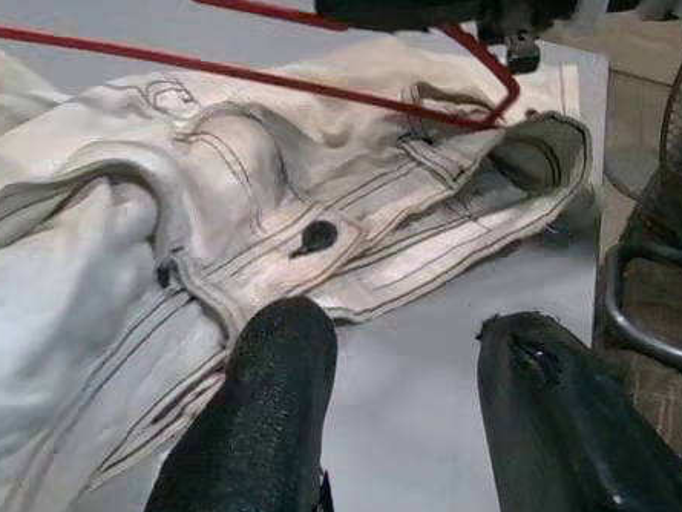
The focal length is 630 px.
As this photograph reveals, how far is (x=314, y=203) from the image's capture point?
316 mm

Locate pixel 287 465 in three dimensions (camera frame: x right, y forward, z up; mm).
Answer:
(-5, 63, -22)

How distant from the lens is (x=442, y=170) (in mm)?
339

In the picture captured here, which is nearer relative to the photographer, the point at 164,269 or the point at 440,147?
the point at 164,269

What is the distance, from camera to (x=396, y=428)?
23.9cm

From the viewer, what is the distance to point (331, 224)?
0.991ft

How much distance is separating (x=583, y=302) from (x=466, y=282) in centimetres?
6.0

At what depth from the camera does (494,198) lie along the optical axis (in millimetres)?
360

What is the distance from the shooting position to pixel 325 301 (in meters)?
0.28

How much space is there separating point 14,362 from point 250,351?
99 mm

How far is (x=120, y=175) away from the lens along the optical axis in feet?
0.74

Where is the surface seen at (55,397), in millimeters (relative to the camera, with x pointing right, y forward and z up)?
(-76, 165, -38)

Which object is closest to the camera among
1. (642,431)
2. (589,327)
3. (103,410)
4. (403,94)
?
(642,431)

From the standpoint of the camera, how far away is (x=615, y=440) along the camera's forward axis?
0.06 metres

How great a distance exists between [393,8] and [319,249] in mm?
113

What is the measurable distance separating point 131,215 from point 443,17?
0.17 meters

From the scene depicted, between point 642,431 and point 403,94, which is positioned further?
point 403,94

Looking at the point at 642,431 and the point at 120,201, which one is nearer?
the point at 642,431

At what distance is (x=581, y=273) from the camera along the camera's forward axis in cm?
32.8

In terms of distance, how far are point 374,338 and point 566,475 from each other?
0.21 m

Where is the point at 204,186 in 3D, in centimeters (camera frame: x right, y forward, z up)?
(-6.0, 27.6, 3.0)

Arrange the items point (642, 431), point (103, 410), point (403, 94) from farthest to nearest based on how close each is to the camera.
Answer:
point (403, 94)
point (103, 410)
point (642, 431)

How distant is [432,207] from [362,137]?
0.06 m
